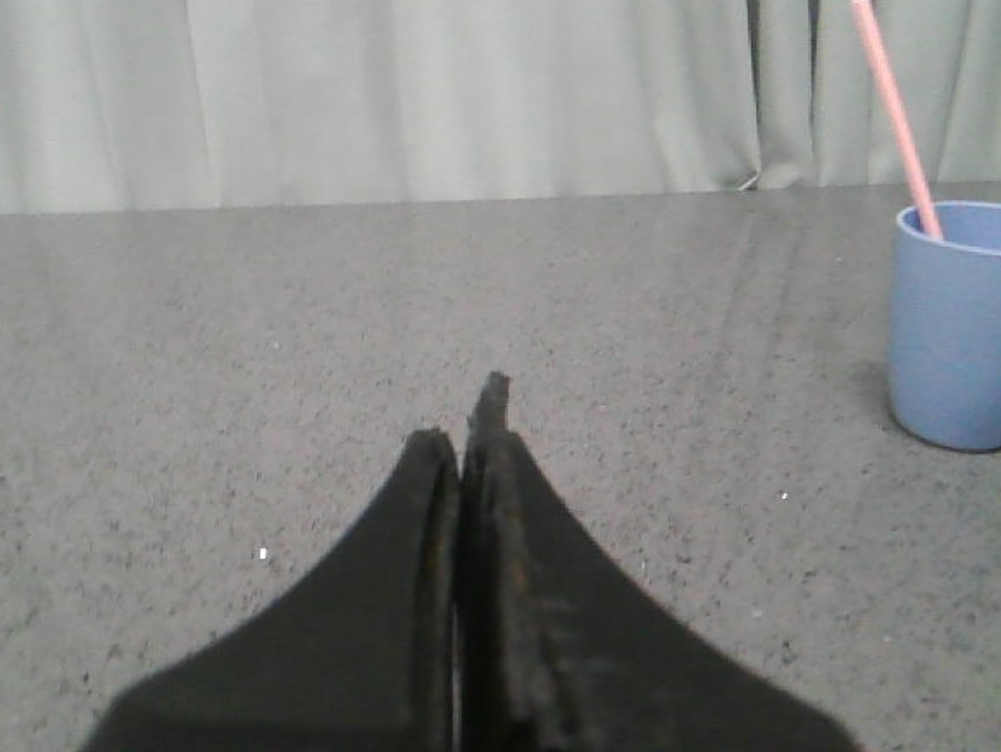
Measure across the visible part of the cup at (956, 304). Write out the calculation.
Real size ≈ 12.1 cm
Edges: (956, 200), (956, 449)
Size in the image = 449 - 200 = 249 px
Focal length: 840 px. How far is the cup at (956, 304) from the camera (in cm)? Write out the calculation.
Depth = focal length × real size / size in the image = 840 × 12.1 / 249 = 40.8 cm
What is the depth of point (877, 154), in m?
0.829
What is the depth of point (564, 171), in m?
0.824
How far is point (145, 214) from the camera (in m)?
0.812
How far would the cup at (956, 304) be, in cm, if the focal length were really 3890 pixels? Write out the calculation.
Depth = focal length × real size / size in the image = 3890 × 12.1 / 249 = 189.0 cm
